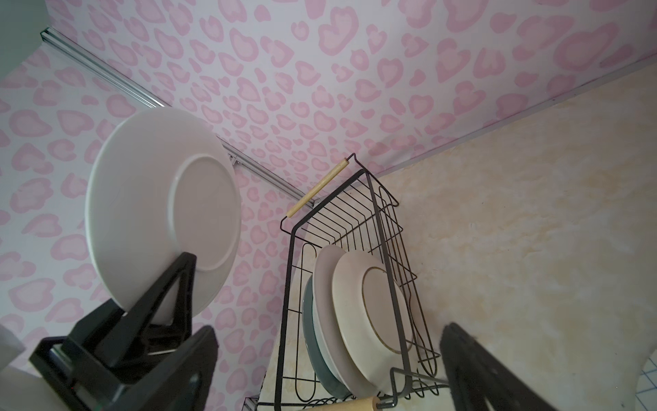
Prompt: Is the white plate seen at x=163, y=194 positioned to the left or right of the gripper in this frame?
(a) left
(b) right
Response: (a)

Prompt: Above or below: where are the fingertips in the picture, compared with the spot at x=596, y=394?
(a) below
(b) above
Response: (b)

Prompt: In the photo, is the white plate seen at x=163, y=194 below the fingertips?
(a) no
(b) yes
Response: (a)

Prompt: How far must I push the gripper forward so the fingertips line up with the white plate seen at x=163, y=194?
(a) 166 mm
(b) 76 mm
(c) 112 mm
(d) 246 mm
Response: (c)

